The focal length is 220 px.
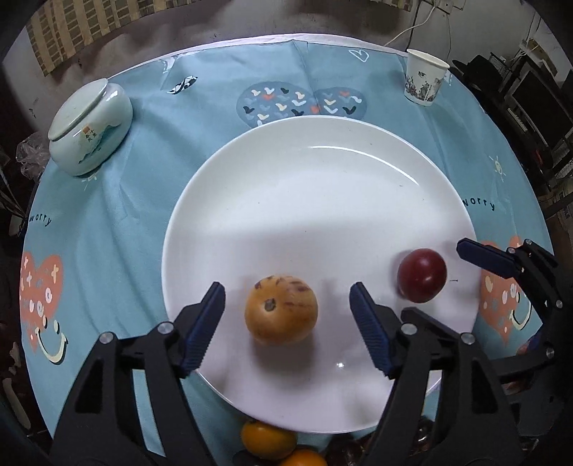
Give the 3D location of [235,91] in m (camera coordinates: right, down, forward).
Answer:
(-0.068, -0.180, 0.247)

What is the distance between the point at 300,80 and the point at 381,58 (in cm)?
21.3

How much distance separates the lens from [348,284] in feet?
0.520

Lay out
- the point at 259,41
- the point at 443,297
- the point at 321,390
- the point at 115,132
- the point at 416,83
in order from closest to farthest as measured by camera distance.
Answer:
1. the point at 321,390
2. the point at 443,297
3. the point at 115,132
4. the point at 416,83
5. the point at 259,41

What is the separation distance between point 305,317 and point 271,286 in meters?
0.027

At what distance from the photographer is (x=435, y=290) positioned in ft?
0.407

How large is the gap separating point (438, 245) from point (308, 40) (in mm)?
423

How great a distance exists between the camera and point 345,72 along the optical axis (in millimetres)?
278

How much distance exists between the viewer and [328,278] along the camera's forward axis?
0.160 meters

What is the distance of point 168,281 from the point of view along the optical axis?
13.0cm

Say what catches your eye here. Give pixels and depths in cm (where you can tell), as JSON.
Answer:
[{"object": "lid", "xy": [77, 107]}, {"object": "paper cup", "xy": [425, 77], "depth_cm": 21.9}]

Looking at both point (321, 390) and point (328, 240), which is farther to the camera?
point (328, 240)

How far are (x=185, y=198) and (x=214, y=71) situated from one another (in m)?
0.251

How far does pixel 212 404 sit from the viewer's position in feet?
0.392

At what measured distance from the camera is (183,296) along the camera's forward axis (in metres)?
0.134

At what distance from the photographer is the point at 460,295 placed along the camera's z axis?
0.137 m

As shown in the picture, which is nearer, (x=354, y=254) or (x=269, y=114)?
(x=354, y=254)

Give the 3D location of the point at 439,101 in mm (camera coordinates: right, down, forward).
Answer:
(272, -223, 272)
